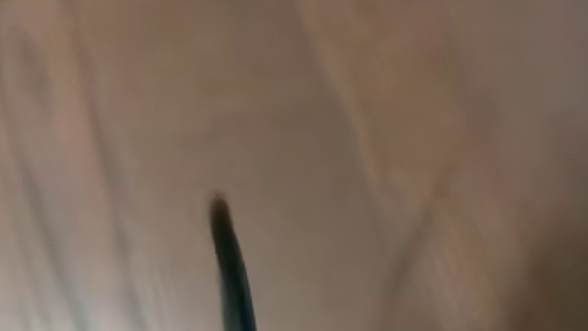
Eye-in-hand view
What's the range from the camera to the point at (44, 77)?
0.46 meters

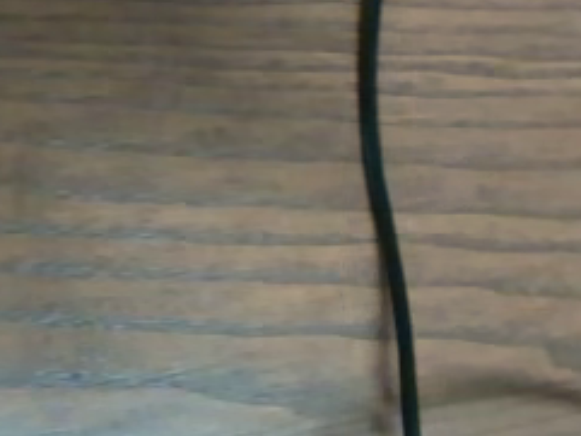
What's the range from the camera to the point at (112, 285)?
0.20 meters

